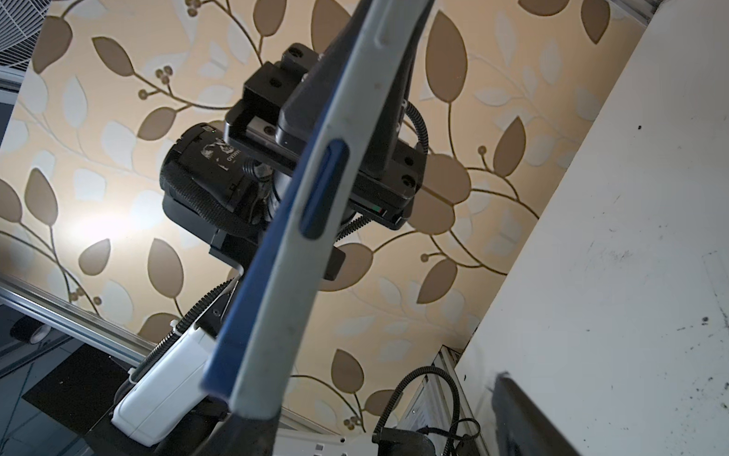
In this image, the depth of the point at [704, 247] is roughly 0.271 m.
distance from the point at [621, 1] to the point at [102, 376] is roughly 1.259 m
The distance from the camera to the point at [29, 163] comes out to 0.632 m.
